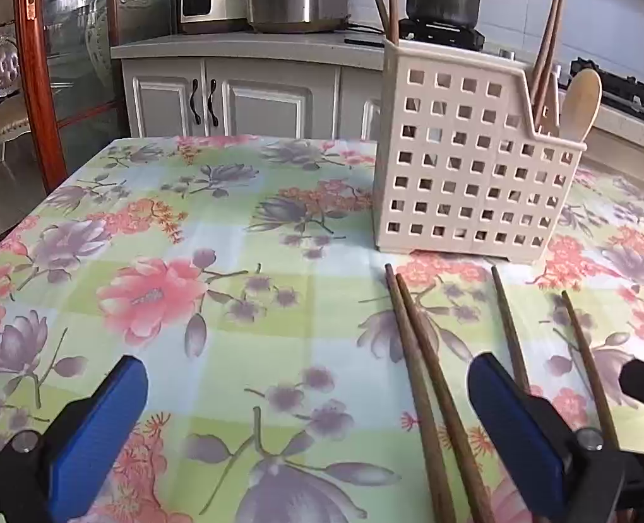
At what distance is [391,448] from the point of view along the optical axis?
0.17 meters

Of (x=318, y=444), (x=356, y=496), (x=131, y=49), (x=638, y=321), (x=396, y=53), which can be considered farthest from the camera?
(x=131, y=49)

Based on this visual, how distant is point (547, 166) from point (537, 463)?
0.746ft

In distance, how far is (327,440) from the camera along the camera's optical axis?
0.17m

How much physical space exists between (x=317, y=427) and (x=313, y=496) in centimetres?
3.6

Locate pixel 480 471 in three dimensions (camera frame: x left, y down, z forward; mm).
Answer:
(-76, 100, 155)

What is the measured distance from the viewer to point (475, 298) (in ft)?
0.84

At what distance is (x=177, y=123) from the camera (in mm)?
1034

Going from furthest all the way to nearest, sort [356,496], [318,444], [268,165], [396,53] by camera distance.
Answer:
[268,165]
[396,53]
[318,444]
[356,496]

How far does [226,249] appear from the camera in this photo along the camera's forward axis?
284 mm

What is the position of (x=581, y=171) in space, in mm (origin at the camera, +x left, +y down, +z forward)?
(-407, -137, 498)

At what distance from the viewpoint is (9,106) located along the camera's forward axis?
6.295ft

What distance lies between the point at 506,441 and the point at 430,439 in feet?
0.31

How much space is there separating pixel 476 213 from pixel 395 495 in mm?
195

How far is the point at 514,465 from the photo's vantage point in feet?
0.26

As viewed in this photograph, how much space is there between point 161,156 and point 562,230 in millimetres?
454

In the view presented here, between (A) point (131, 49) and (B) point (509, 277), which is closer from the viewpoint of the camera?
(B) point (509, 277)

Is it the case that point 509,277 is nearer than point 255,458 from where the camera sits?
No

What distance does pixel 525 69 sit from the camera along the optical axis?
26.0 centimetres

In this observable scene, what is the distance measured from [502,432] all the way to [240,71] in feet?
3.08

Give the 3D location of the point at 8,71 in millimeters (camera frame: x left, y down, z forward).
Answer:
(2471, -1492, 2049)

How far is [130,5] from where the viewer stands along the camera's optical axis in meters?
1.10

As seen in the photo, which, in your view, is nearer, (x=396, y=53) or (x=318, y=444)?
(x=318, y=444)
